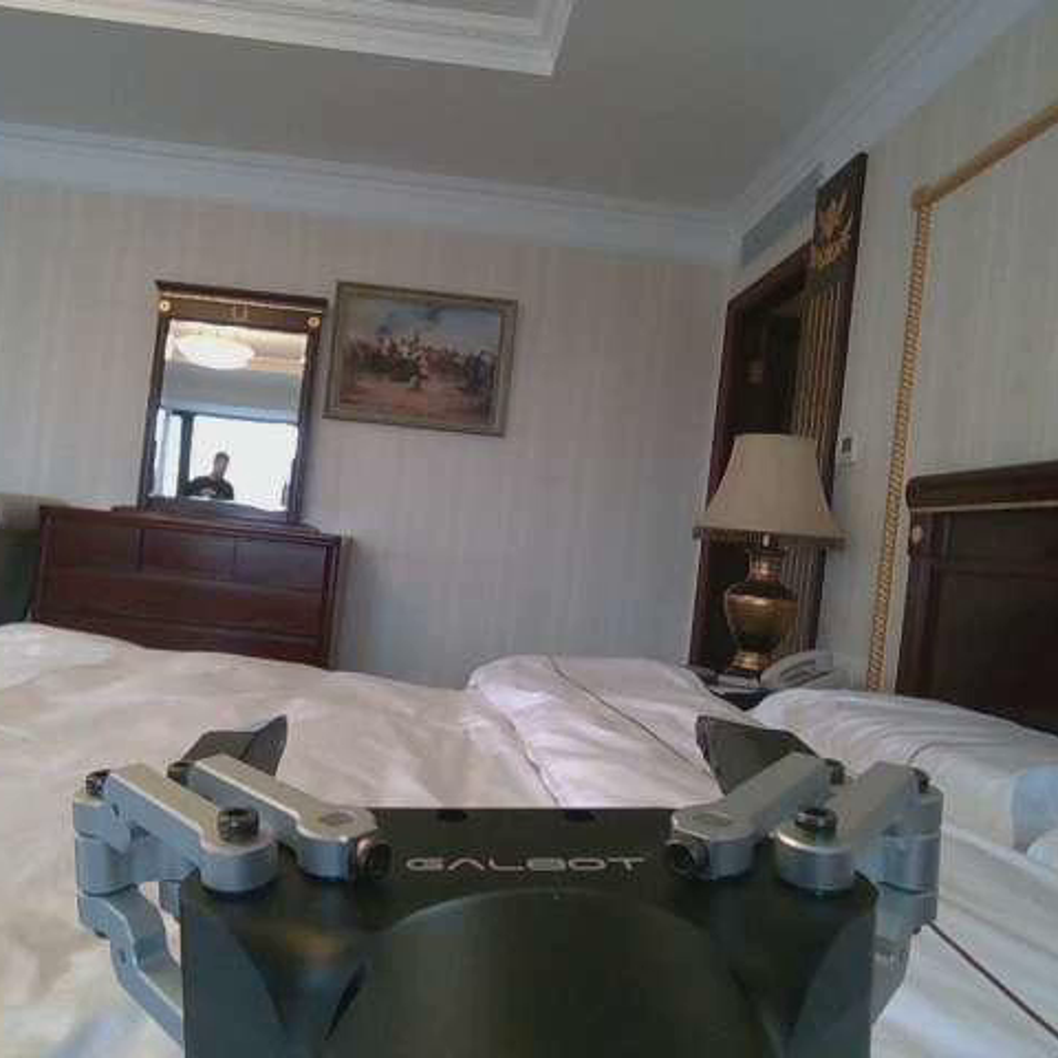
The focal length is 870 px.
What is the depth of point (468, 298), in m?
3.841
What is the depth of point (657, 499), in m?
3.877
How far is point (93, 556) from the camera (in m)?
3.313
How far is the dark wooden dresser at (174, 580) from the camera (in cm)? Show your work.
Real size ≈ 113.3 cm
Opposite edges: (41, 565), (334, 599)
Size in pixels = √((334 − 41)² + (599 − 565)²) = 295 px
Distance from the camera = focal length × real size ÷ size in pixels = 870 × 113.3 ÷ 295 = 334.1 cm
